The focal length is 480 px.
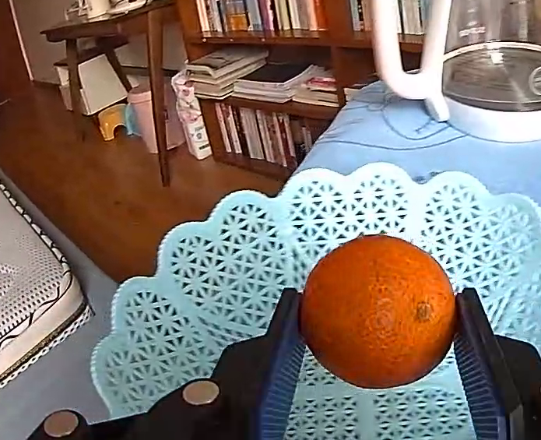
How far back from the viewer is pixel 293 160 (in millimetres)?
1858

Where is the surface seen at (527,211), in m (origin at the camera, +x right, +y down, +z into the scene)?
(0.121, -0.003, 0.205)

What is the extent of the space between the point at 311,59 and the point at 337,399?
170.2 cm

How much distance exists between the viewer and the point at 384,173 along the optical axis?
0.252 m

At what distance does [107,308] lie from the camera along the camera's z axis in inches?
39.67

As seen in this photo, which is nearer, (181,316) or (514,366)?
(514,366)

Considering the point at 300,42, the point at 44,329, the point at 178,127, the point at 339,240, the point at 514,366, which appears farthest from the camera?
the point at 178,127

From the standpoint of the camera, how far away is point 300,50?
1.780m

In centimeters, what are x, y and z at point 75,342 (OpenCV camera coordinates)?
(-42.7, 26.0, 94.6)

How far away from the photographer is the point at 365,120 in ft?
1.365

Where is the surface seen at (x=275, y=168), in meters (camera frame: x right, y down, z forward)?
(0.018, -0.209, 1.961)

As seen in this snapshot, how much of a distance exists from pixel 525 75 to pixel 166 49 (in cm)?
220.1

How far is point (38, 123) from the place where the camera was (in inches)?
139.51

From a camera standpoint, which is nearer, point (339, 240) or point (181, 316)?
point (181, 316)

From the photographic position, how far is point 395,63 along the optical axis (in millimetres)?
368

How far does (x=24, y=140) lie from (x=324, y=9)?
2.781 m

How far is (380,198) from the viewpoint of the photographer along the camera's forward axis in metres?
0.254

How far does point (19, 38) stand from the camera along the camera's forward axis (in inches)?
189.16

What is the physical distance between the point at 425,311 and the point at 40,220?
4.832 feet

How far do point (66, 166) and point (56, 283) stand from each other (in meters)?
1.863

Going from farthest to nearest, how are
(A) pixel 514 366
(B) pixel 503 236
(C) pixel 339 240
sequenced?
(C) pixel 339 240
(B) pixel 503 236
(A) pixel 514 366

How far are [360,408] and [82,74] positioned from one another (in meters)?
3.007

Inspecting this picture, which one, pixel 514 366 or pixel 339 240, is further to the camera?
pixel 339 240
